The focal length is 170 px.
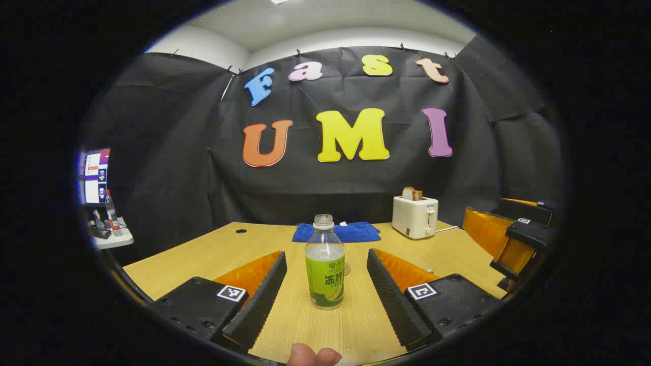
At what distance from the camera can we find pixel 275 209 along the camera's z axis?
754 mm

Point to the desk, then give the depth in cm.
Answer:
(213, 254), 37.5 cm

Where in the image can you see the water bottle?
(324, 264)

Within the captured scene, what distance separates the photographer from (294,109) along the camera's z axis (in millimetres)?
779

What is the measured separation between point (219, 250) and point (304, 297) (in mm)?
354

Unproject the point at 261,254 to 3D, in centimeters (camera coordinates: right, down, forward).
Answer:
(-19.7, 24.3, 42.8)

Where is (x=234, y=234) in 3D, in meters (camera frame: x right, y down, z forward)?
(-0.389, 0.236, 0.579)

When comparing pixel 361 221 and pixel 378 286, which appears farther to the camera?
pixel 361 221

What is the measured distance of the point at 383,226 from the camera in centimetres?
66.6

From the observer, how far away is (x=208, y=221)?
0.712 metres

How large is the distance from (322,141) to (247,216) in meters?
0.592

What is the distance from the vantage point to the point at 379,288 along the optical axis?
0.320 feet

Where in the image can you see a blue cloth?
(336,232)

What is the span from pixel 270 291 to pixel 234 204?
836mm

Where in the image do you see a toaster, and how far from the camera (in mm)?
(415,217), 479 mm

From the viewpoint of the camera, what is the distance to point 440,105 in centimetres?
59.2

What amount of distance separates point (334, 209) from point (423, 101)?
0.804 metres

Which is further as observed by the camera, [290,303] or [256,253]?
[256,253]

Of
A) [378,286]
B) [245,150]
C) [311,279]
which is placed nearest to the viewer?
[378,286]

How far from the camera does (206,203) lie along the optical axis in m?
0.715

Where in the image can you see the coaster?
[347,268]

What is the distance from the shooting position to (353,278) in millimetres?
310
